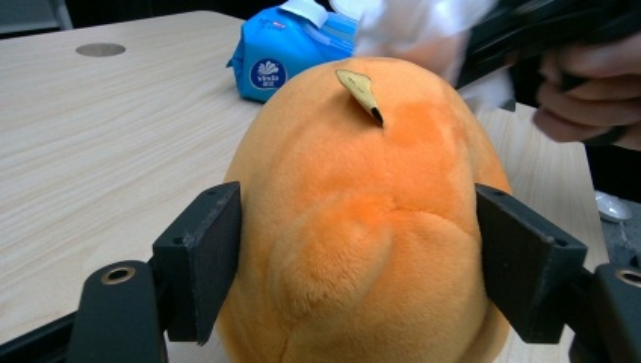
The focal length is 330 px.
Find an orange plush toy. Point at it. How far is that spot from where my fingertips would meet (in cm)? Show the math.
Where the fingertips would meet: at (348, 203), depth ≈ 11.4 cm
Orange plush toy: at (357, 291), depth ≈ 6.6 cm
Ahead = object depth − fingertip depth = 6.6 − 11.4 = -4.8 cm
Right of the fingertips ≈ -0.2 cm
Down from the fingertips ≈ 1.5 cm
Total distance = √(ahead² + right² + down²) = √((-4.8)² + (-0.2)² + 1.5²) = 5.0 cm
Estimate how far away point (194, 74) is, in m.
0.355
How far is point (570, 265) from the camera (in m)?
0.063
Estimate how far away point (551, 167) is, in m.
0.298
